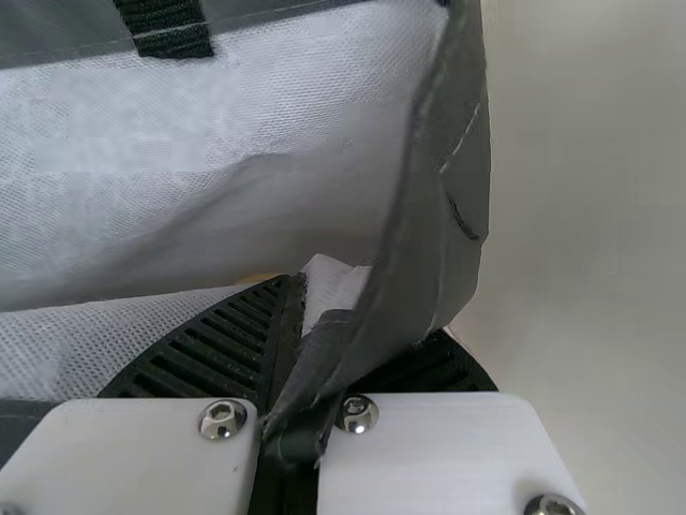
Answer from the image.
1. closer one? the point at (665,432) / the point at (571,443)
the point at (665,432)
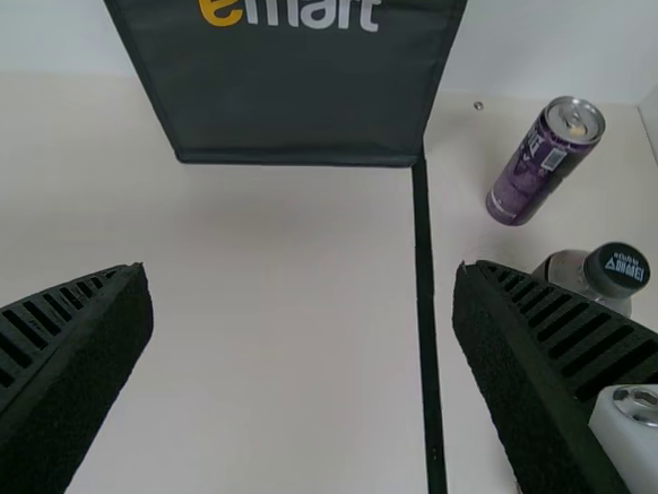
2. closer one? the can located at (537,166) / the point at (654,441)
the point at (654,441)
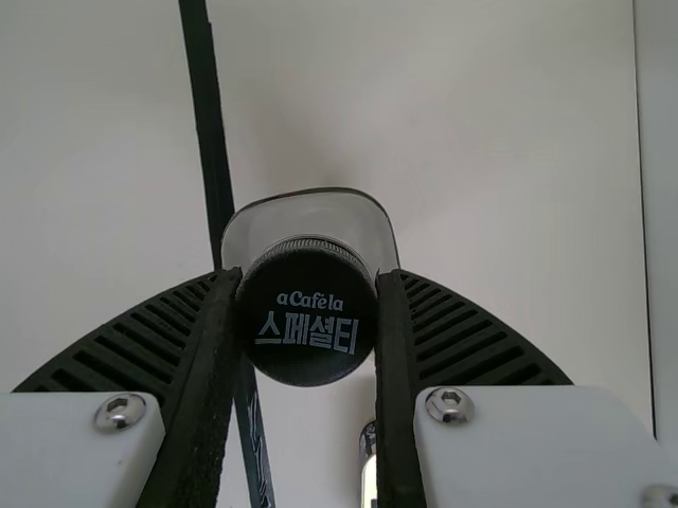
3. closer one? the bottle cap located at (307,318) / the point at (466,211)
the bottle cap located at (307,318)
